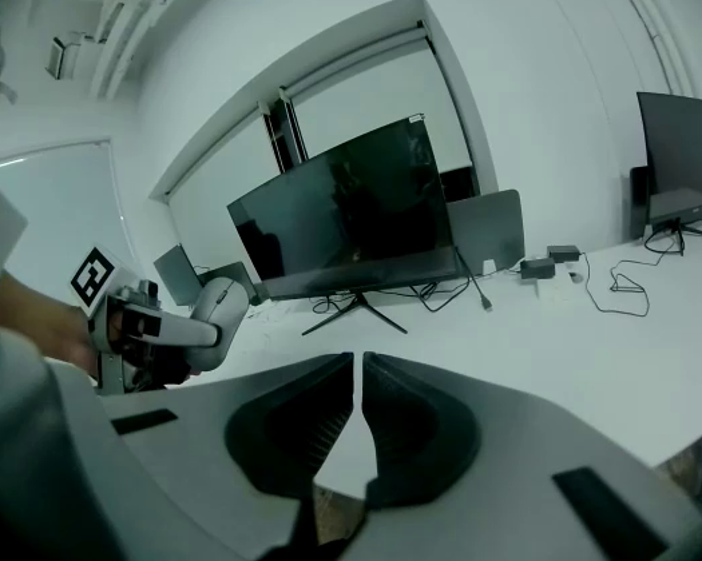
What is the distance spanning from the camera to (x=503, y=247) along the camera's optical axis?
1.640 ft

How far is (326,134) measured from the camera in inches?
30.40

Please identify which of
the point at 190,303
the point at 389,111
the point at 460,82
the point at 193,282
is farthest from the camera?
the point at 190,303

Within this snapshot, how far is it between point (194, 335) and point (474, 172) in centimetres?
96.3

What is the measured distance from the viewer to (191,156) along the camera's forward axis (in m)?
0.988

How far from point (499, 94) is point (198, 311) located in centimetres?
86.2

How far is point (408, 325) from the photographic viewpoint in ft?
1.670

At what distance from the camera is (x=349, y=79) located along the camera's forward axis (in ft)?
2.064

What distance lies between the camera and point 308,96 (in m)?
0.713

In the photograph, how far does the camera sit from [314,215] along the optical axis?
1.577 ft

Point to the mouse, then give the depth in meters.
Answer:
(221, 303), 0.207 meters

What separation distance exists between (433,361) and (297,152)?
1034mm

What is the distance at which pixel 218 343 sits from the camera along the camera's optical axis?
19.7cm

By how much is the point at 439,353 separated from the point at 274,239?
516 millimetres

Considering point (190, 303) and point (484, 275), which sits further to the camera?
point (190, 303)

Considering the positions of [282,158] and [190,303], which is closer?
[282,158]

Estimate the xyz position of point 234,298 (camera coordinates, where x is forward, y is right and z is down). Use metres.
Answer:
(0.217, -0.133, 0.022)

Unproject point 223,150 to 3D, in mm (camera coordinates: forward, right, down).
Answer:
(942, -758, -742)
